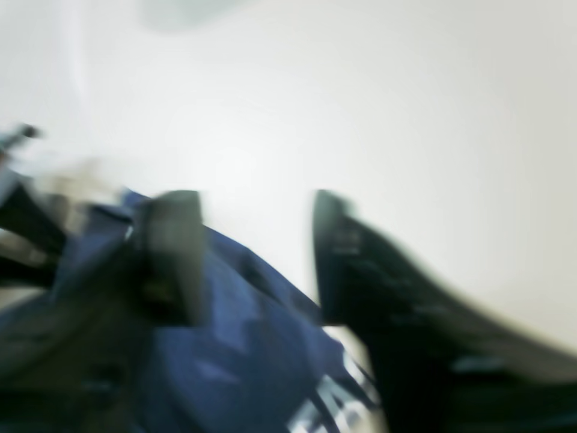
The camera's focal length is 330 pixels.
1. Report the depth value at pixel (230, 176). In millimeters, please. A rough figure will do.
From the look of it, pixel (230, 176) is 248 millimetres from the camera.
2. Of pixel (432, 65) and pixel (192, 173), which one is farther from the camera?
Comparing pixel (432, 65) and pixel (192, 173), the more distant object is pixel (432, 65).
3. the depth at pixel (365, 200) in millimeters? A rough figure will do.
Looking through the camera, pixel (365, 200) is about 252 millimetres away.
